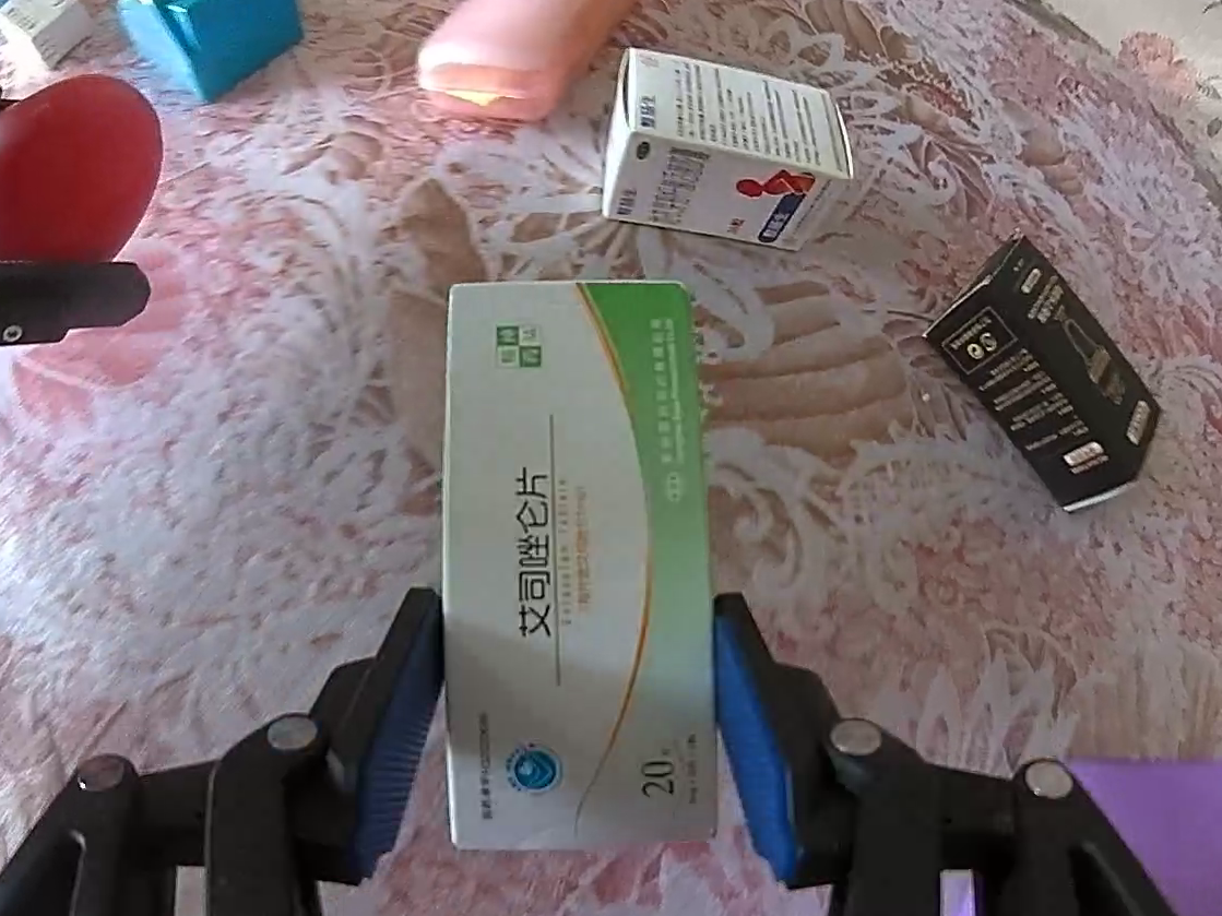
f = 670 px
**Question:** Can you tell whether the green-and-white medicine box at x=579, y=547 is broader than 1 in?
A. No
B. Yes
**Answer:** B

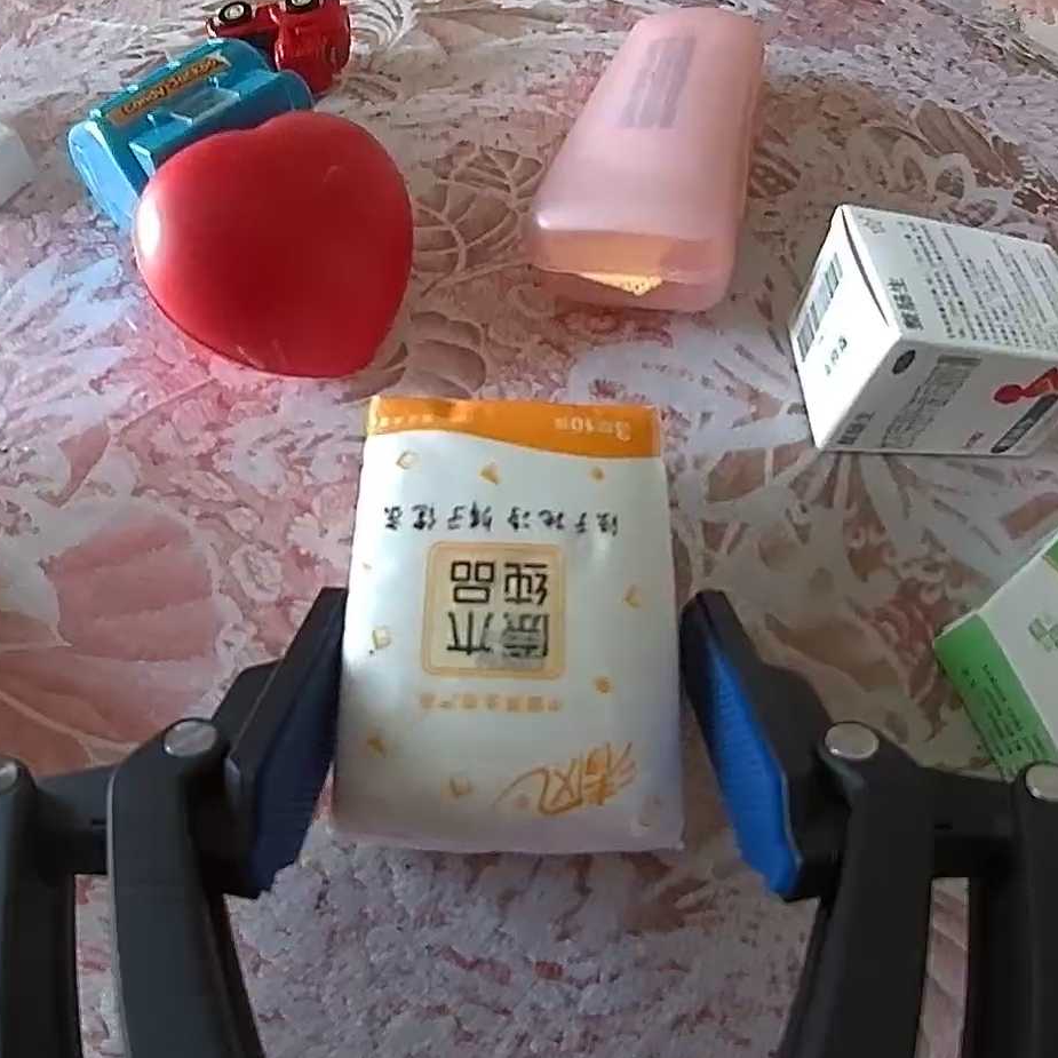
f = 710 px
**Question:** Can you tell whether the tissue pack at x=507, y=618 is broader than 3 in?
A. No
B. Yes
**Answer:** A

